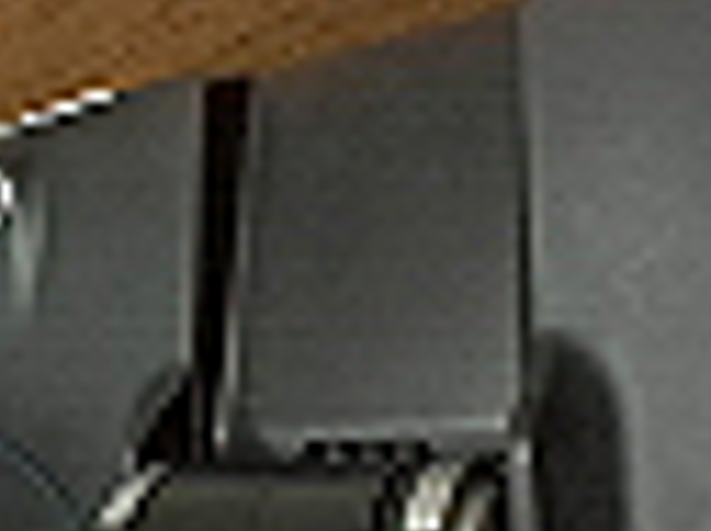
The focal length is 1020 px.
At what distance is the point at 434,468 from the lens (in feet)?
1.351

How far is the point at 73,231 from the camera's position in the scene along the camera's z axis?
0.631 metres

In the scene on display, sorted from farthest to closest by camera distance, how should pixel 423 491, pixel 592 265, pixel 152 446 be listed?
pixel 152 446
pixel 592 265
pixel 423 491

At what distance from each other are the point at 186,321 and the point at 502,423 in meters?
0.187

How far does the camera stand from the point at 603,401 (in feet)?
1.497

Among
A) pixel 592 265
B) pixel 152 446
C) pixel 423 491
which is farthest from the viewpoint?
pixel 152 446

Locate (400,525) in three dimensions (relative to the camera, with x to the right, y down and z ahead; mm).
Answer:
(17, 101, 394)

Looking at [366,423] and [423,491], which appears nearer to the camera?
[423,491]

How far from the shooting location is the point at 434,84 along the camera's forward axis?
59.2cm

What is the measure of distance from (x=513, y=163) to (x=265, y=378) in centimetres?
18.0

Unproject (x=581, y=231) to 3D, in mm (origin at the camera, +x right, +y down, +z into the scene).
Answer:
(102, -15, 482)

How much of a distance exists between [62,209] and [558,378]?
339mm

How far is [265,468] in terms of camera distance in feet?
1.475

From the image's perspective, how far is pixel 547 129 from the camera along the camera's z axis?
50.2cm

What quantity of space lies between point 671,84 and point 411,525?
0.769 ft

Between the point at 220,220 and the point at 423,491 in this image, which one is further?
the point at 220,220

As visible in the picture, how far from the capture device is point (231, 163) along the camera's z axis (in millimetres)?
621

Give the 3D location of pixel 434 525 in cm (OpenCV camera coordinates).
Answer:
(2.9, 9.9, 38.9)

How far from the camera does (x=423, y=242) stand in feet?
1.837

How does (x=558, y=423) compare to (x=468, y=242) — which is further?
(x=468, y=242)

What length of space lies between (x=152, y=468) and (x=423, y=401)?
0.142 metres

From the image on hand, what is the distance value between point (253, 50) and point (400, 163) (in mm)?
184

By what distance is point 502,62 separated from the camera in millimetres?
574
